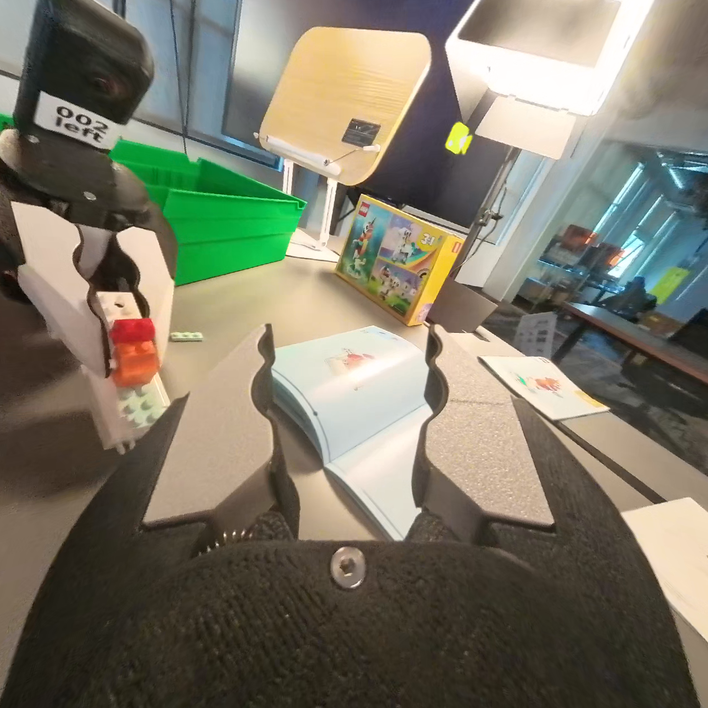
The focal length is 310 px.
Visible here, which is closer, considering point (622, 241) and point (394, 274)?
point (394, 274)

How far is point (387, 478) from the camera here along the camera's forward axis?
0.211 m

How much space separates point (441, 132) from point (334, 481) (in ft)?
6.737

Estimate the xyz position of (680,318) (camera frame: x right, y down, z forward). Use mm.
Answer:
(4422, -475, 4239)

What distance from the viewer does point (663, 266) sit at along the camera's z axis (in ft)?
15.252

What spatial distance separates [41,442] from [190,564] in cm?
17.2

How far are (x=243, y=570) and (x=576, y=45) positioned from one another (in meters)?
0.581

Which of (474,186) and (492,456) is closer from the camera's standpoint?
(492,456)

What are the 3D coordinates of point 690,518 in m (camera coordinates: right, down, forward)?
(0.315, 0.155, 0.295)

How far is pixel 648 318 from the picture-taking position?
4503mm

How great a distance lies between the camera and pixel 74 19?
13.9 cm

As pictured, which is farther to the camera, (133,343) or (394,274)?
(394,274)

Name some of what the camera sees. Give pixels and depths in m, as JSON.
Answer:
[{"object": "open booklet", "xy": [353, 395], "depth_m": 0.240}, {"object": "table", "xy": [238, 303], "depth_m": 0.354}, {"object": "thin leaflet", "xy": [541, 385], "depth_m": 0.453}, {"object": "yellow box", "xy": [397, 259], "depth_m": 0.473}]

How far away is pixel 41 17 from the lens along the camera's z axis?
5.43 inches

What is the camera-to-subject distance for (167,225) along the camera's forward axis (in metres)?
0.222

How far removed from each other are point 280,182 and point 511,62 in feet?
9.295

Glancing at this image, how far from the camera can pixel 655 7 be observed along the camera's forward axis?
280.7cm

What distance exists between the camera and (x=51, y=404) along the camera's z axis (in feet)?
0.577
